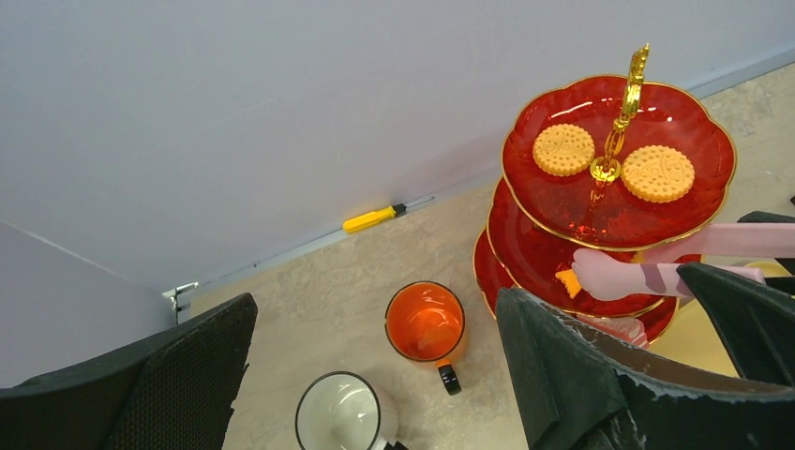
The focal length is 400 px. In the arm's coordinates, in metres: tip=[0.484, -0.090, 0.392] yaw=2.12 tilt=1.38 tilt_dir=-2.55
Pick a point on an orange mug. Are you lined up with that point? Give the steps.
Orange mug: at (423, 325)
Where the gripper would land if lowered straight down: (464, 416)
Error right in the image ≈ -0.042 m
Error up in the image ≈ 0.104 m
Image right, in the arm's axes = (cos(yaw), sin(yaw)) = (cos(2.12), sin(2.12)) = (-0.522, 0.853)
Image up, in the arm's axes = (-sin(yaw), cos(yaw)) = (-0.853, -0.522)
Move = error right × image right + error up × image up = -0.042 × (-0.522, 0.853) + 0.104 × (-0.853, -0.522) = (-0.067, -0.090) m
Goal = tip + move = (0.484, -0.090) + (-0.067, -0.090) = (0.417, -0.180) m
Distance to move = √((-0.067)² + (-0.090)²) = 0.112 m
Lined up (within 0.02 m)? 0.112 ≥ 0.02, so no
